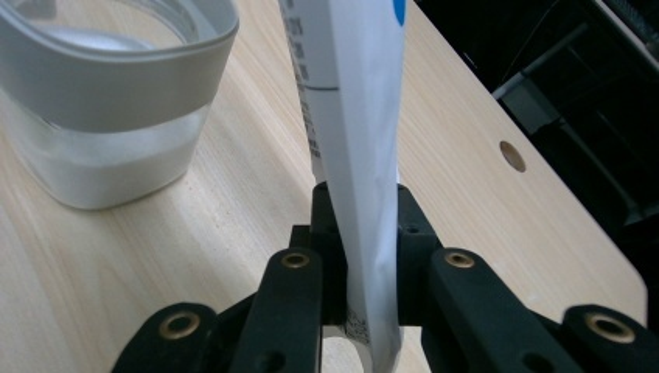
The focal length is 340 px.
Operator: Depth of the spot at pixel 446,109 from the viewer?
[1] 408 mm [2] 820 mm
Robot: [1]
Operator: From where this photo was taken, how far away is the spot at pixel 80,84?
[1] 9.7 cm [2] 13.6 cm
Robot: [1]
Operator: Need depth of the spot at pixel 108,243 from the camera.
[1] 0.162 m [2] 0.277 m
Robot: [1]
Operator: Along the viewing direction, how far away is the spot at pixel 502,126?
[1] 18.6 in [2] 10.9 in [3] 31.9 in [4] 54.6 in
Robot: [1]
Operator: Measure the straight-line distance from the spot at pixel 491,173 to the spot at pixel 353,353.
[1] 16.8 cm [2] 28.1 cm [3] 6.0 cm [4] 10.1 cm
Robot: [2]
